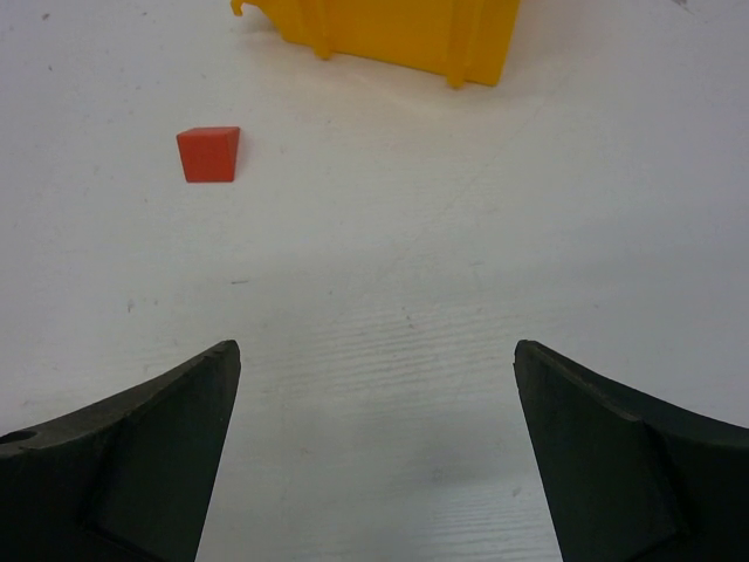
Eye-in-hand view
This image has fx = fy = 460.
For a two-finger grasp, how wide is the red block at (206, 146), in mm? 32mm
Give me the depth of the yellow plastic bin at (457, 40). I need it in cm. 25.5cm
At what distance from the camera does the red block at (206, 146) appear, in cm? 26.8cm
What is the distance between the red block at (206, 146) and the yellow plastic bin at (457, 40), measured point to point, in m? 0.156m
